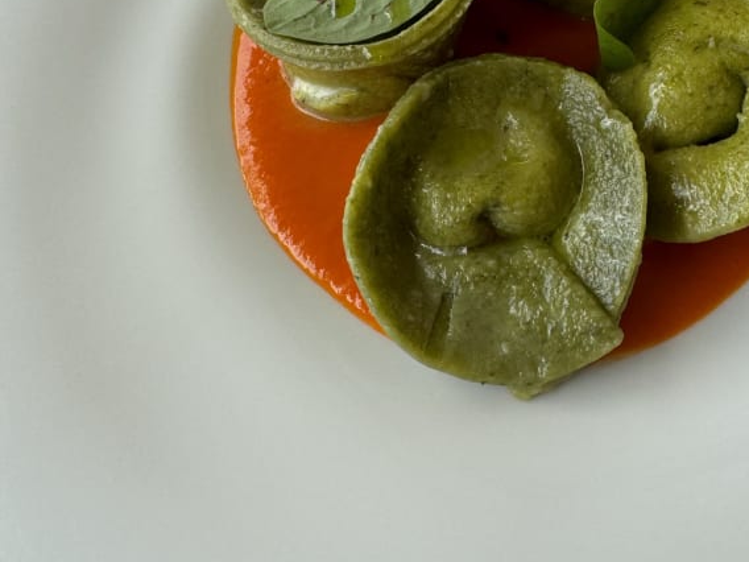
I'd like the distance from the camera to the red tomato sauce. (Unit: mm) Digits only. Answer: 314
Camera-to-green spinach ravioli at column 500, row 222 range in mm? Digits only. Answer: 275
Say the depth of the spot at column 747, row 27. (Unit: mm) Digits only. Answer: 287
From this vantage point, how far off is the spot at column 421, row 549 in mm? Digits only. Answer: 243
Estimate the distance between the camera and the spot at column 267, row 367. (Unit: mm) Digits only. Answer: 261
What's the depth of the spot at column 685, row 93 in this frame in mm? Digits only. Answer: 282
